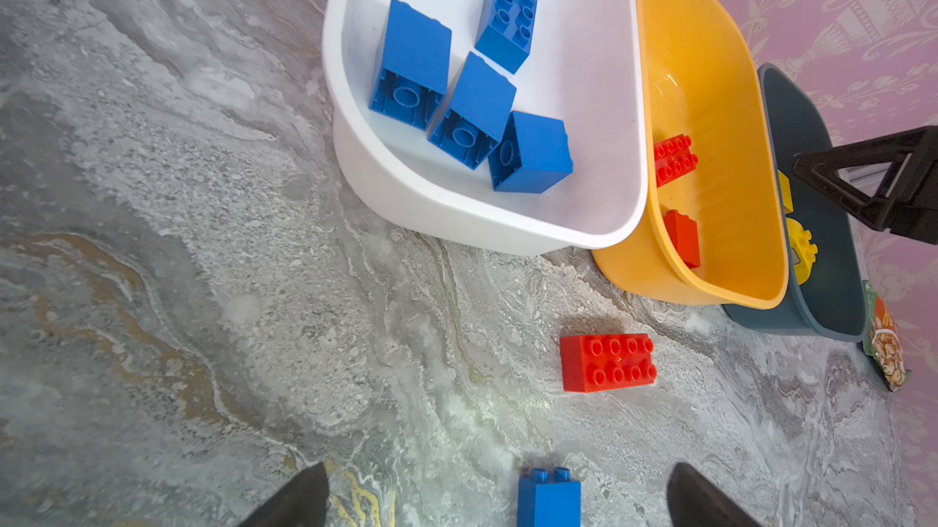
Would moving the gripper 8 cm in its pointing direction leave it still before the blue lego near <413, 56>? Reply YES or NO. YES
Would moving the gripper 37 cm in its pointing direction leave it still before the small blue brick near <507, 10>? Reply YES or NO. NO
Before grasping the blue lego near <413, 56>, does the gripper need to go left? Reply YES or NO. YES
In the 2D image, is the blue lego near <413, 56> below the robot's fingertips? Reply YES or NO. NO
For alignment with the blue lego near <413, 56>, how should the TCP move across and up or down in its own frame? left by 3.8 cm, up by 10.2 cm
